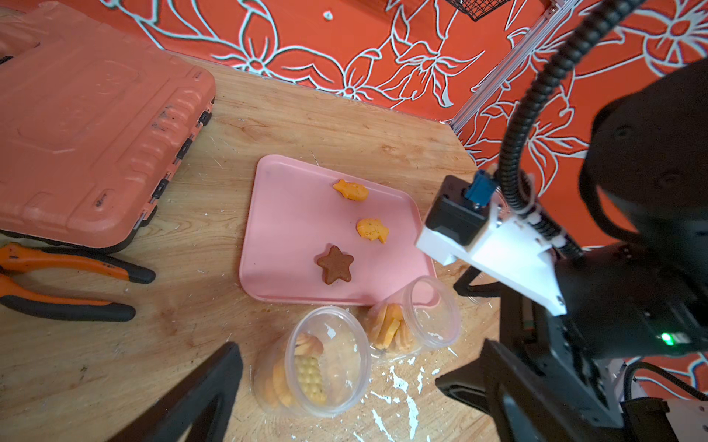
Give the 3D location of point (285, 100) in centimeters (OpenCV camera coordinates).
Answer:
(-14.8, -21.5, 50.2)

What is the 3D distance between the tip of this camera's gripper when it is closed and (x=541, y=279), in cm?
12.8

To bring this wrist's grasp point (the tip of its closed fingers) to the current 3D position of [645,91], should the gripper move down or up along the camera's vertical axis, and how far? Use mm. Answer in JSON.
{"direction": "up", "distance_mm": 98}

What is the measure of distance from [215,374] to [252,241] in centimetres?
25.2

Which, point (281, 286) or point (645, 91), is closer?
point (645, 91)

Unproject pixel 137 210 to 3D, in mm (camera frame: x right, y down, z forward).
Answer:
(-212, -3, 237)

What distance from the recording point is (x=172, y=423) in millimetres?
66

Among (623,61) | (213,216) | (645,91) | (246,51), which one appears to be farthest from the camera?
(623,61)

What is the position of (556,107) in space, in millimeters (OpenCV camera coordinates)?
(546, -275, 681)

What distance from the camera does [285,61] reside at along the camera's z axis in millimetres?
533

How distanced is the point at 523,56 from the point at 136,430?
99.0cm

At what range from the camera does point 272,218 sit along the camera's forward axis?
13.76 inches

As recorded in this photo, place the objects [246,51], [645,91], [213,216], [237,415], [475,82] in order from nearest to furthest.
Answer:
[645,91]
[237,415]
[213,216]
[246,51]
[475,82]

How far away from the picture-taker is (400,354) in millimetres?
283

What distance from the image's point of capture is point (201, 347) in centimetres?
24.0

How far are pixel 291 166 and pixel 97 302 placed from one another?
10.77 inches

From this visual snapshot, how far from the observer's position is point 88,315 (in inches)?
8.09

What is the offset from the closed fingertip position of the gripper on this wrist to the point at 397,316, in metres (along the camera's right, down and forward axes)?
(0.045, 0.060, 0.189)

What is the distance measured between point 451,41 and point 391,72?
6.76 inches

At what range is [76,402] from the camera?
18.9cm

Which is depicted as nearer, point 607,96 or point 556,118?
point 607,96

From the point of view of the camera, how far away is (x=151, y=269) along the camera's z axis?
0.831 feet

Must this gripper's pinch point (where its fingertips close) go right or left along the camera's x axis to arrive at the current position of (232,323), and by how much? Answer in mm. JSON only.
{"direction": "left", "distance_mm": 133}

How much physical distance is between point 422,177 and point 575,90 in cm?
46.7

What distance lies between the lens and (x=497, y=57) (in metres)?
0.75

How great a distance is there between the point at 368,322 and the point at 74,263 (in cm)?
29.3
